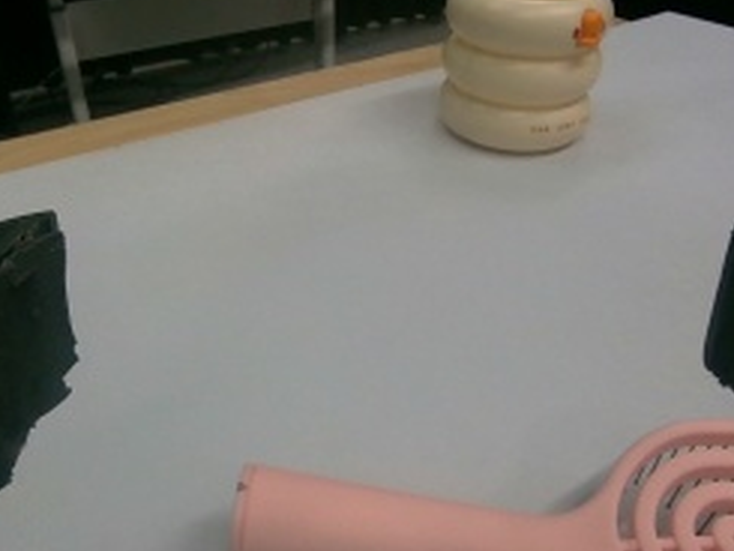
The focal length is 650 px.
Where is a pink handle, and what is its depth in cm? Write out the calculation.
Position in the image: (319, 525)
Edge pixels: (235, 519), (612, 519)
Apparent size = 612 - 235 = 377 px
Real size ≈ 10.7 cm
Distance = focal length · real size / apparent size = 650 · 10.7 / 377 = 18.4 cm
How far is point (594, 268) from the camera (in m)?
0.326
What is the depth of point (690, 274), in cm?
32.1
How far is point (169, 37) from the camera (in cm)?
178.8
